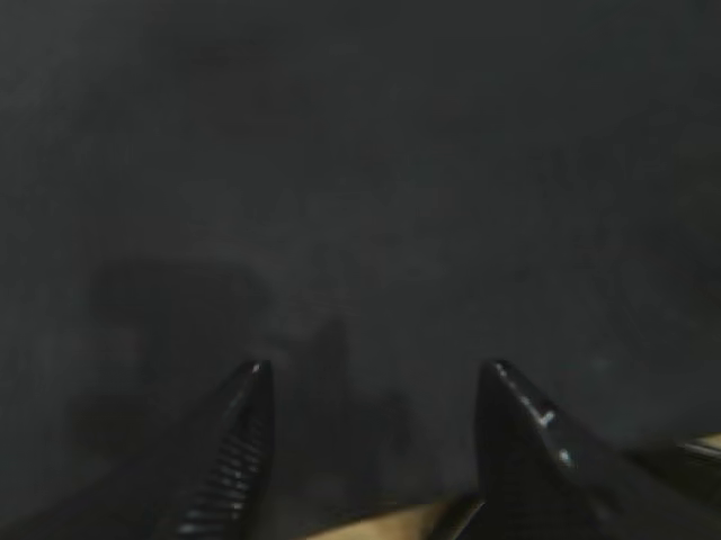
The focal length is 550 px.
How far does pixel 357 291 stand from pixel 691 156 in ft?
0.610

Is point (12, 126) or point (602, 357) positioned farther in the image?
point (12, 126)

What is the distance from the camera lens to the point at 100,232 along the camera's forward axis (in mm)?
286

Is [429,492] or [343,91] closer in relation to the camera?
[429,492]

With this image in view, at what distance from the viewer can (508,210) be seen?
11.07 inches

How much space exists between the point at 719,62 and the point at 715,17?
0.031 metres

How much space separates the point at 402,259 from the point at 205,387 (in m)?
0.111

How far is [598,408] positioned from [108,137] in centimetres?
28.3

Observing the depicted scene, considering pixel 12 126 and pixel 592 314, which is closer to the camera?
pixel 592 314

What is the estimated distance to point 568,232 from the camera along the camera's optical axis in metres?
0.276

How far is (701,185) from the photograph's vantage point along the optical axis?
283 millimetres

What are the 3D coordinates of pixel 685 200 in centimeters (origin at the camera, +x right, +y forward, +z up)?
(16.3, 28.1, 2.5)

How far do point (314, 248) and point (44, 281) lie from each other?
0.443ft

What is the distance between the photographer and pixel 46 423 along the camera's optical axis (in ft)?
0.839

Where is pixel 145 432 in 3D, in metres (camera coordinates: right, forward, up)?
(-0.098, 0.253, -0.082)

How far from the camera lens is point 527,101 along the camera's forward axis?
0.990 feet

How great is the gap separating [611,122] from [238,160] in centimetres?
19.9

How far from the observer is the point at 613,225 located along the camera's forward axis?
27.7cm

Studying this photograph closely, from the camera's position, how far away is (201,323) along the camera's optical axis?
0.878 ft

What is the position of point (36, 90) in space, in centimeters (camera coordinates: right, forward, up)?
(-18.4, 31.7, 9.1)

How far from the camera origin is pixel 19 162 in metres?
0.301
